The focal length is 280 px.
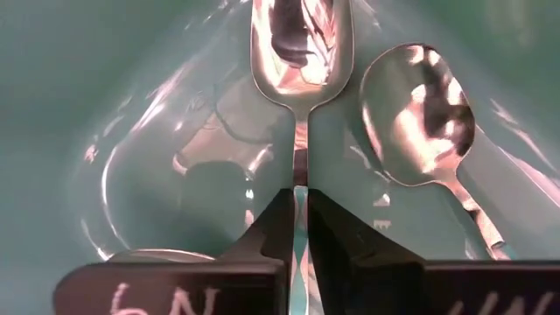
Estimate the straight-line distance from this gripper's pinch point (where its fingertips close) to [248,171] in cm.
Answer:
2.5

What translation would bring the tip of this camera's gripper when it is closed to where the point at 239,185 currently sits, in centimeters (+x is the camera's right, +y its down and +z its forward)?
(-2.6, -0.7, 0.1)

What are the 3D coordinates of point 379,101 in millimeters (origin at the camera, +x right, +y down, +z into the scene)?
(37, -20, 103)

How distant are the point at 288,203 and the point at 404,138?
0.161ft

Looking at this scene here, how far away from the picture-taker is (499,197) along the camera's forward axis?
10.3cm

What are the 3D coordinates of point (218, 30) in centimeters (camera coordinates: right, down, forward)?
(-2.3, -4.9, 11.1)

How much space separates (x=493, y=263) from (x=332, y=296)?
0.04 meters

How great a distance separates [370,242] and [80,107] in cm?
11.4

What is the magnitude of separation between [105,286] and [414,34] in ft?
0.39

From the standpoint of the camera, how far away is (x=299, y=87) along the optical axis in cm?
10.7

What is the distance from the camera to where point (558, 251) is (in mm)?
102

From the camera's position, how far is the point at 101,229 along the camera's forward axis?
0.11m

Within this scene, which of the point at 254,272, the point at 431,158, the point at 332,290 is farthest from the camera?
the point at 431,158

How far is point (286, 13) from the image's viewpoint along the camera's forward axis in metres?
0.11

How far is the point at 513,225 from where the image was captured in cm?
10.3

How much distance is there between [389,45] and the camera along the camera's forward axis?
0.345ft

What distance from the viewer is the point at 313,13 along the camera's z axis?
10.5 centimetres

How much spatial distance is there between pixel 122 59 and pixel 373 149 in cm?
10.2

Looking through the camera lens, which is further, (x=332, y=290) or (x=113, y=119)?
(x=113, y=119)

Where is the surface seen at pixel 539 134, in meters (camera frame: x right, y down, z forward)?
(0.094, -0.007, 0.101)

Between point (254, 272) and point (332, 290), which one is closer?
point (254, 272)

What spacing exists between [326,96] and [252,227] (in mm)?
58

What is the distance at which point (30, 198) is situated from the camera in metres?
0.11

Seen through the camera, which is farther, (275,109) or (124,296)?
(275,109)

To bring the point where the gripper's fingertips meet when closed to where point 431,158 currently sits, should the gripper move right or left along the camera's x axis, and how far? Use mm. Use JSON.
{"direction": "right", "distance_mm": 45}

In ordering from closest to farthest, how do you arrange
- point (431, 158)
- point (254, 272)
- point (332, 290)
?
point (254, 272) → point (332, 290) → point (431, 158)

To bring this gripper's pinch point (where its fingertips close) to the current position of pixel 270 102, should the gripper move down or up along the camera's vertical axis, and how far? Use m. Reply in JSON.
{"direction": "up", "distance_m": 0.039}
